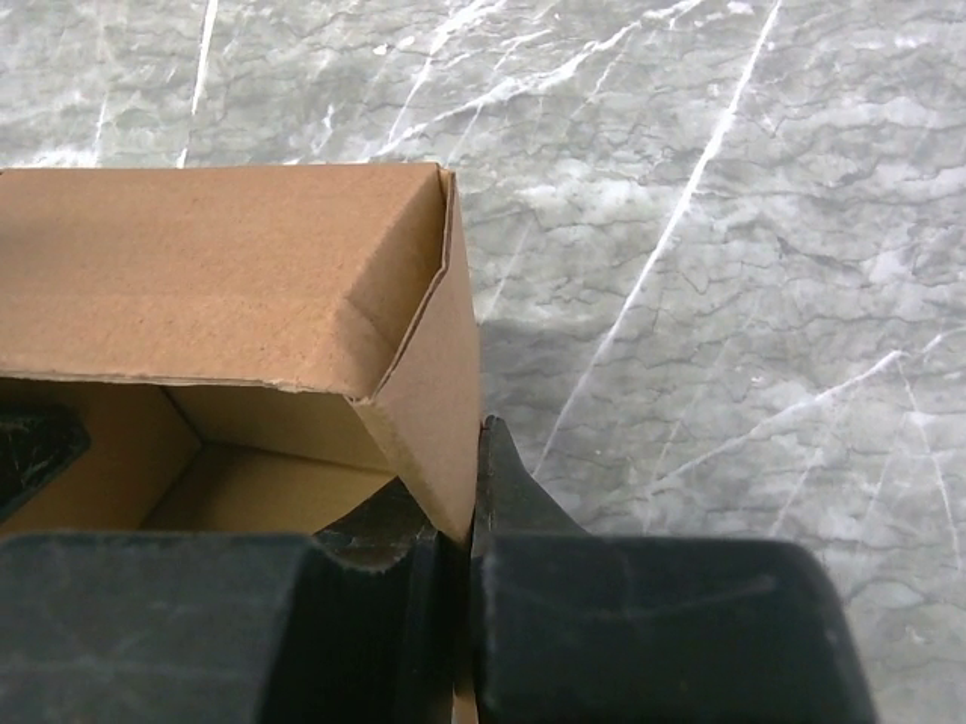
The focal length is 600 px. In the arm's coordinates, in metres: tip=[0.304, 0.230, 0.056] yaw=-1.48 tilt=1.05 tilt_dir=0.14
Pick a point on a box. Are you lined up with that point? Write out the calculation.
Box: at (257, 340)
Where the gripper would land if it went straight down: (472, 432)
Error right in the image ~ -0.017 m
Error up in the image ~ 0.009 m
Image right, in the arm's axes = (cos(yaw), sin(yaw)) = (cos(-1.48), sin(-1.48)) = (0.091, -0.996)
Image up, in the arm's axes = (-sin(yaw), cos(yaw)) = (0.996, 0.091)
Move = error right * image right + error up * image up = -0.017 * (0.091, -0.996) + 0.009 * (0.996, 0.091) = (0.007, 0.018) m
Target = tip + move = (0.304, 0.230) + (0.007, 0.018) = (0.311, 0.248) m
Distance to move = sqrt(0.007**2 + 0.018**2) = 0.019 m
Lined up (within 0.02 m)? 0.019 < 0.02, so yes
